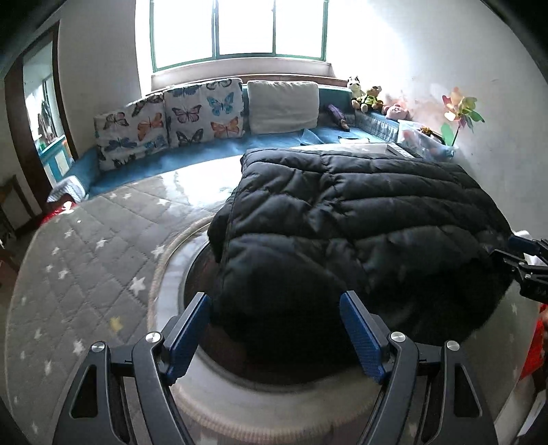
Along the viewing direction, how far away is the spot at (150, 168)? 1.21 m
From where this photo was taken, how far away is the spot at (170, 156)? 1.32 m
How far into the scene is the spot at (199, 64), counting from the camera? 1.70 m
Does the spot at (240, 123) appear deeper in the image than the spot at (298, 384)? Return a boolean. true
Report the point-to-point distance between the spot at (107, 333) and the spot at (298, 384). 0.22 m
Figure out whether the spot at (107, 333) or the spot at (134, 254) is nearer the camera. the spot at (107, 333)
If you measured straight from the spot at (150, 168) to the spot at (170, 156) with a ruler, what would you get? 0.18 m
Compute the norm of the vector from the spot at (134, 254) to the spot at (199, 64). 2.49 m
